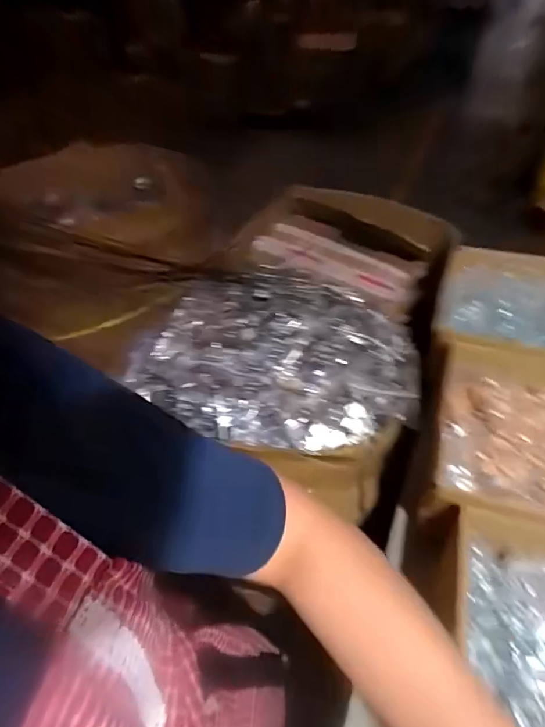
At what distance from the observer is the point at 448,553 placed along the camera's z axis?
438 mm

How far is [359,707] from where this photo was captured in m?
0.438

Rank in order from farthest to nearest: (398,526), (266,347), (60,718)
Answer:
(266,347), (398,526), (60,718)

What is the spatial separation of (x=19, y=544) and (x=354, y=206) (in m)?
0.954

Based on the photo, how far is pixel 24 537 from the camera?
0.169m

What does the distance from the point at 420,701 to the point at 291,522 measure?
124 millimetres

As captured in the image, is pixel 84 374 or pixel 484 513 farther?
pixel 484 513

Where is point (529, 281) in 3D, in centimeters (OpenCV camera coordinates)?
(43.1, -13.7, 74.1)

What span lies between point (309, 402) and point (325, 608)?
0.333 meters

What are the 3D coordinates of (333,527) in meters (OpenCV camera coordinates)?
(0.043, 0.115, 0.311)

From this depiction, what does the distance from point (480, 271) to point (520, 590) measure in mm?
529

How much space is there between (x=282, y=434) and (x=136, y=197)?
2.974 feet

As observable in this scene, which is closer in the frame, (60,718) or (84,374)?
(60,718)

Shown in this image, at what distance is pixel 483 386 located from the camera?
1.951 feet

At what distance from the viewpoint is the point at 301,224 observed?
3.568 ft

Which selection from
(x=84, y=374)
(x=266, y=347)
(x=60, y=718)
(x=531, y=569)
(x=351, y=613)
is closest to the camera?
(x=60, y=718)

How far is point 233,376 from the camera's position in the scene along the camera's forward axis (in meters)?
0.644

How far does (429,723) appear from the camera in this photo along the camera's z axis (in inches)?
9.80

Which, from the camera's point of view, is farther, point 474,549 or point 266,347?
point 266,347

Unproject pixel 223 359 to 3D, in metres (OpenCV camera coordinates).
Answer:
(-0.072, -0.006, 0.651)

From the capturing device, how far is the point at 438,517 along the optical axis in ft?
1.654

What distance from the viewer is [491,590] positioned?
44.2cm

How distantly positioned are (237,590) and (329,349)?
21.93 inches
